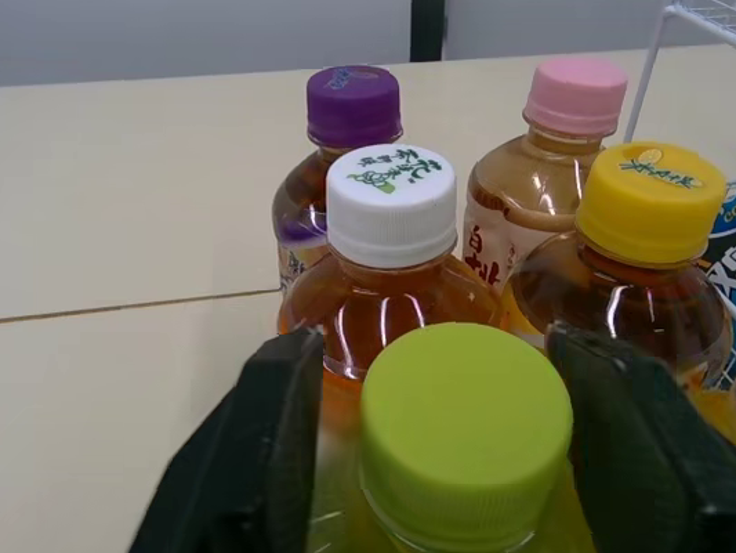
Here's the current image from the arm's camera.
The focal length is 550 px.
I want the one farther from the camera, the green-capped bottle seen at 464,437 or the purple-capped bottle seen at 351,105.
The purple-capped bottle.

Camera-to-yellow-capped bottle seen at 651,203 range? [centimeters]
11.2 centimetres.

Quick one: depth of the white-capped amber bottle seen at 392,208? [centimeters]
11.1 centimetres.

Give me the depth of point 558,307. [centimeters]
13.4 centimetres.

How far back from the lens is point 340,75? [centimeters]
17.3 centimetres.

